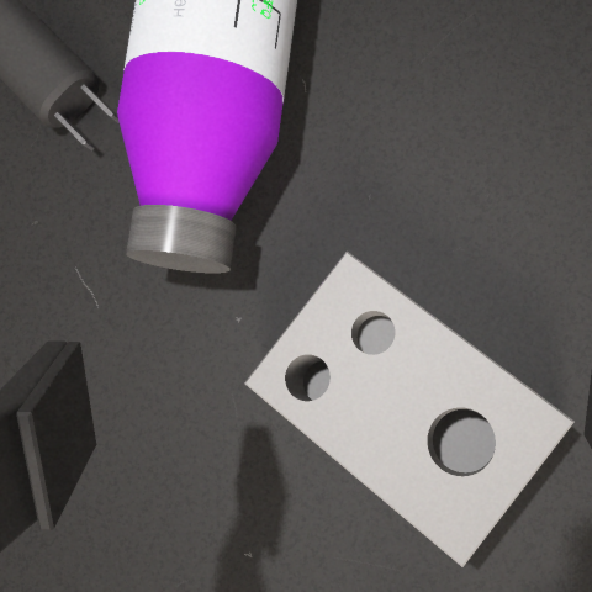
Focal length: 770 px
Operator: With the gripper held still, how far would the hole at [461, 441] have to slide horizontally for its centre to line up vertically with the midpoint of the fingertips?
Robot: 0.022 meters
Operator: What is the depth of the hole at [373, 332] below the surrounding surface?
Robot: 0.009 meters
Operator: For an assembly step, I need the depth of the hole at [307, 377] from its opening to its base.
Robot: 0.021 meters
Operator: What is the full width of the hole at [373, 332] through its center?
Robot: 0.012 meters
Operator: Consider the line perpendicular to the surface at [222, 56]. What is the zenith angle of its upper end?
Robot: 33 degrees
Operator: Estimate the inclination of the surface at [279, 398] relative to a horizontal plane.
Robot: 0 degrees
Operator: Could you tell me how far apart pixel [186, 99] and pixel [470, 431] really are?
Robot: 0.120 meters
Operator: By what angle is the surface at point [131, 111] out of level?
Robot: 39 degrees
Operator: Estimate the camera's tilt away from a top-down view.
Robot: 18 degrees
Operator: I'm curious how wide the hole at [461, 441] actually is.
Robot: 0.018 meters
